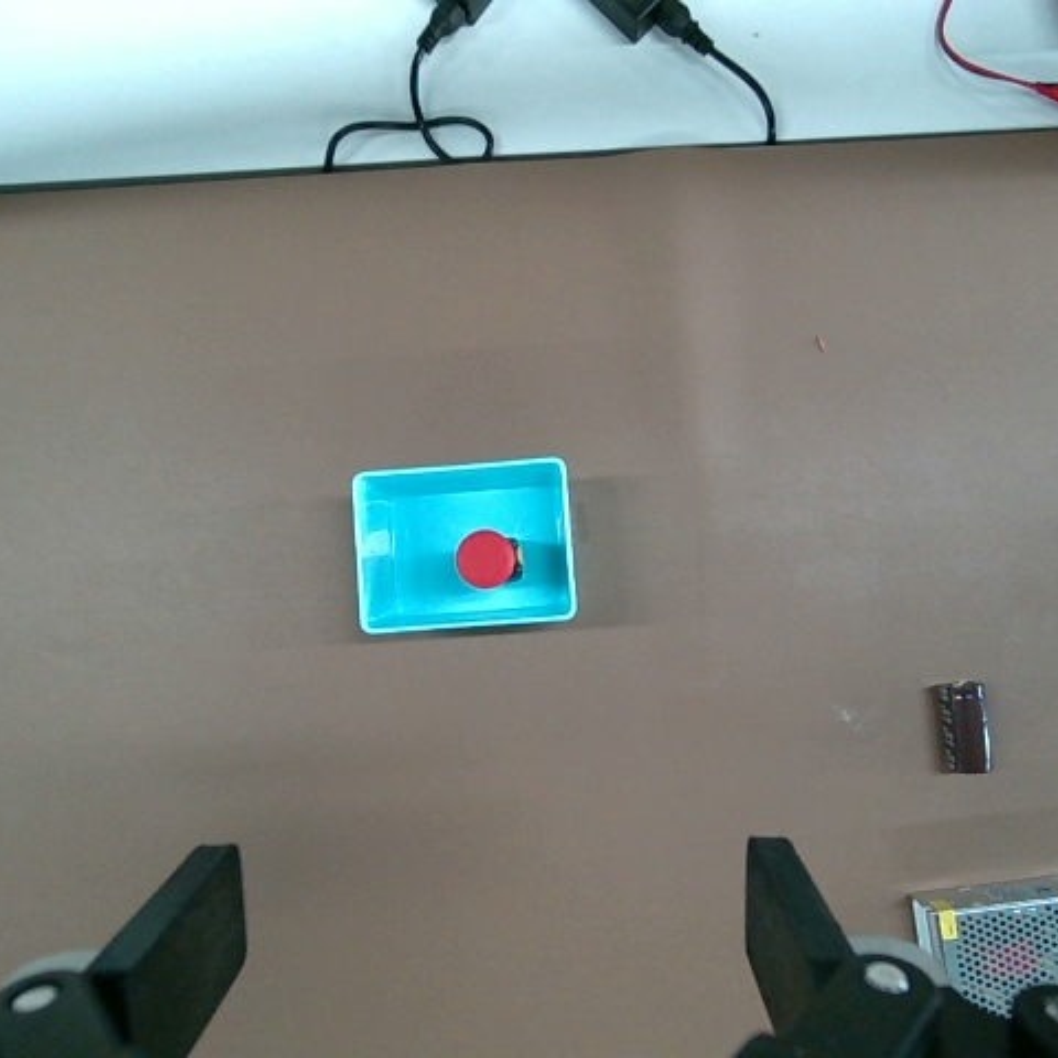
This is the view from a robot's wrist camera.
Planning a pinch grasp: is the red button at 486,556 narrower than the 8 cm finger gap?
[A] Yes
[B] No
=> [A]
